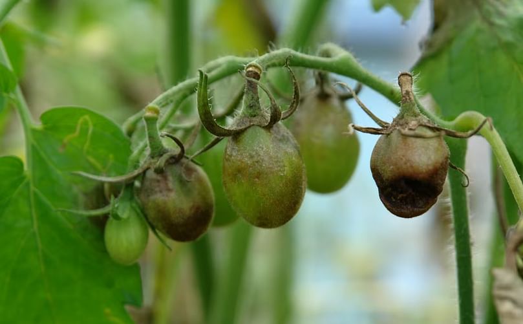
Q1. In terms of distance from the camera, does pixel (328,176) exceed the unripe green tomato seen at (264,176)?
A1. yes

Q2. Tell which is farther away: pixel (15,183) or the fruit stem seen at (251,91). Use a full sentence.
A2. Of pixel (15,183) and the fruit stem seen at (251,91), the more distant from the viewpoint is pixel (15,183).

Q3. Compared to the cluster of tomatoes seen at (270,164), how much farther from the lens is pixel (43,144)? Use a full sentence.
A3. The depth offset of pixel (43,144) relative to the cluster of tomatoes seen at (270,164) is 6.7 cm.

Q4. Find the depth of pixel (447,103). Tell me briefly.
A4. The range from the camera to pixel (447,103) is 41.9 cm.

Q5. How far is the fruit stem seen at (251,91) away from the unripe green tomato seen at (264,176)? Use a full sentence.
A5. From the fruit stem seen at (251,91) to the unripe green tomato seen at (264,176) it is 2.5 cm.

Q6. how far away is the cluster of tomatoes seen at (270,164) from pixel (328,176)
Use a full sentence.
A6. Pixel (328,176) and the cluster of tomatoes seen at (270,164) are 7.5 cm apart.

